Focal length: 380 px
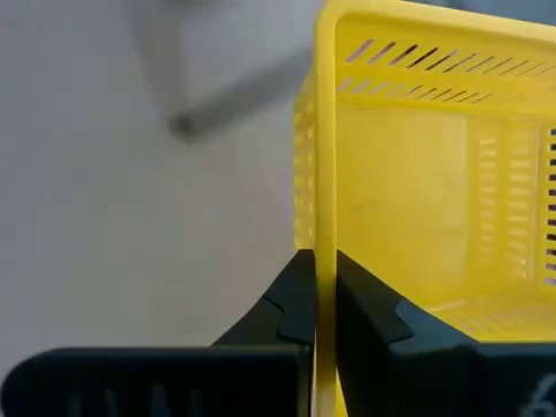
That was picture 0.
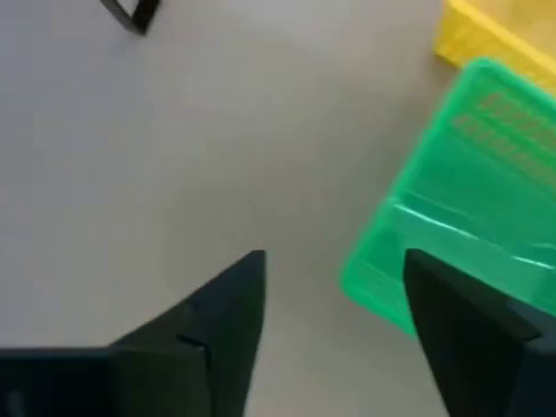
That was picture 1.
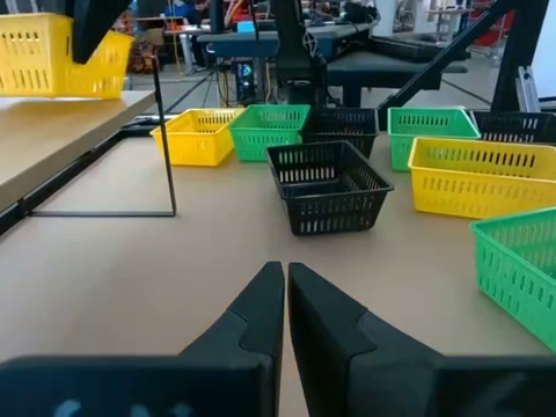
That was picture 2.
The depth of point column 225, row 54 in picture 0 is two hundred ninety-seven millimetres.
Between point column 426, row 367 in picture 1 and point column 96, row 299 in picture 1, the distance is one hundred ninety-three millimetres.
